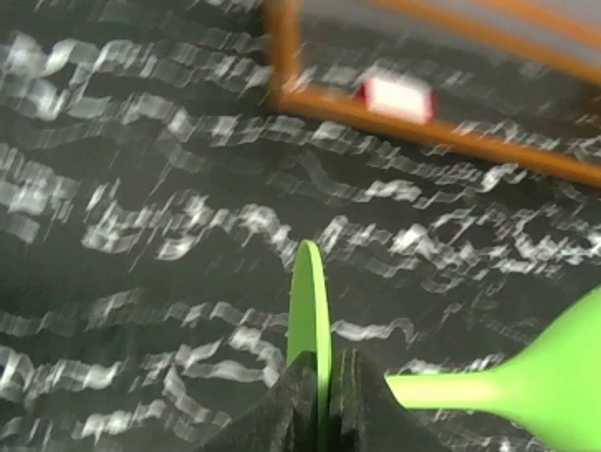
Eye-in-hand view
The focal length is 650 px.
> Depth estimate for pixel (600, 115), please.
About 80.3 cm.
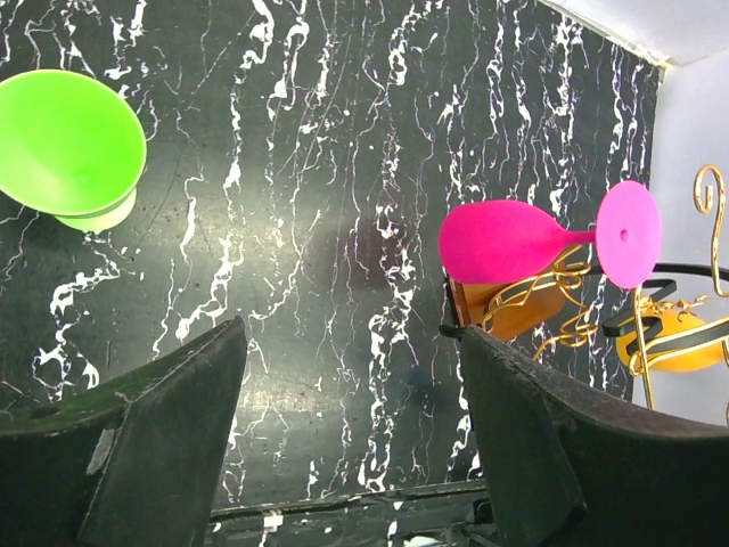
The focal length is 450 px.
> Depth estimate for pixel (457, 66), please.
About 58.8 cm.
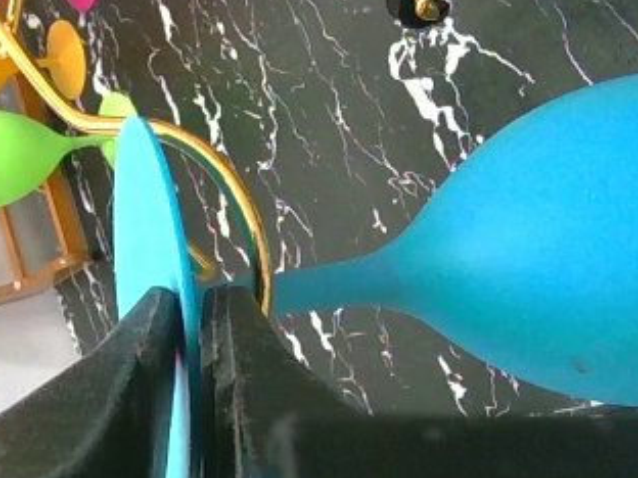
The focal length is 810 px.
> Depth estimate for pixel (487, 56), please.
About 41.0 cm.
